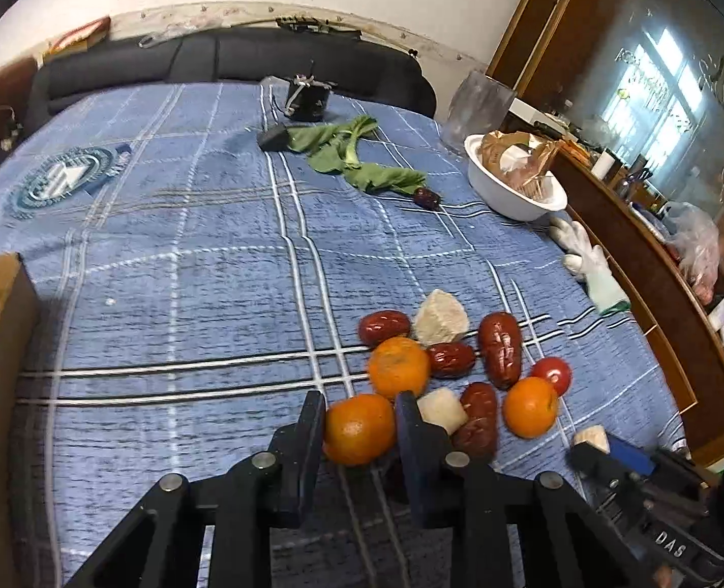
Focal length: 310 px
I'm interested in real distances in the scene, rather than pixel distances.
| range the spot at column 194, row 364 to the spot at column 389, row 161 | 306 mm |
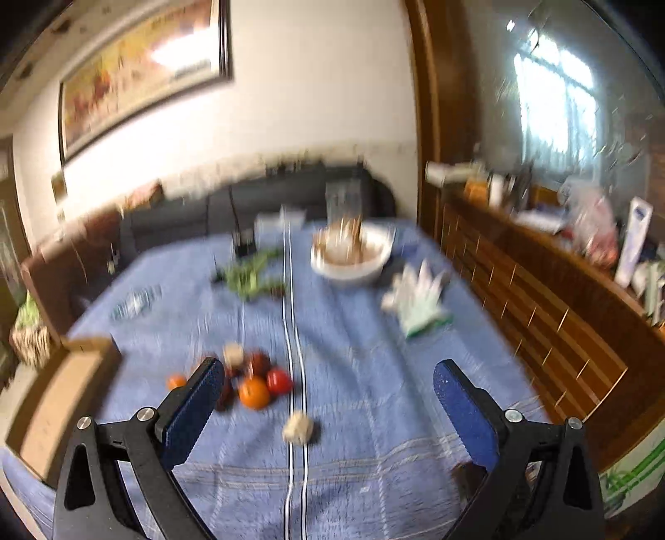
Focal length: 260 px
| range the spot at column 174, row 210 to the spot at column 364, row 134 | 1262 mm |
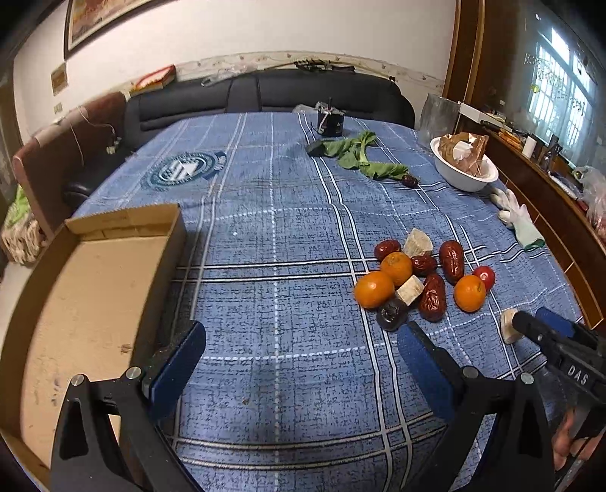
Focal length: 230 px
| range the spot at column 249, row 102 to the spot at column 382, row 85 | 744 mm |
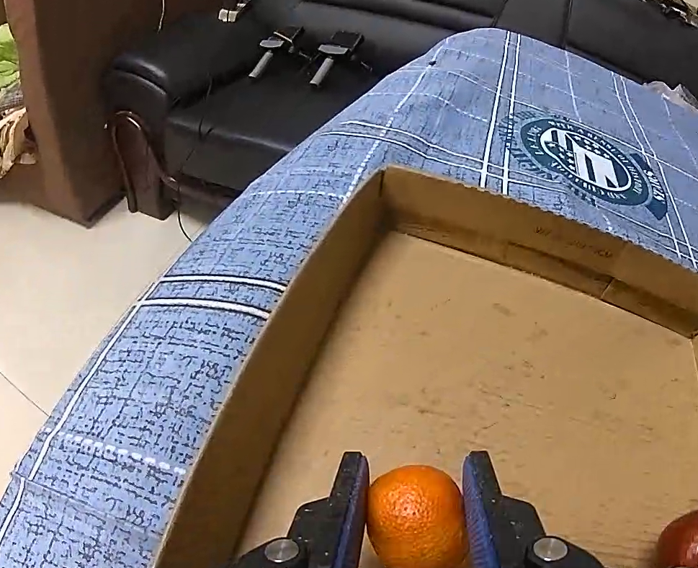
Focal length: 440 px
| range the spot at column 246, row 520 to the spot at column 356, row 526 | 55 mm |
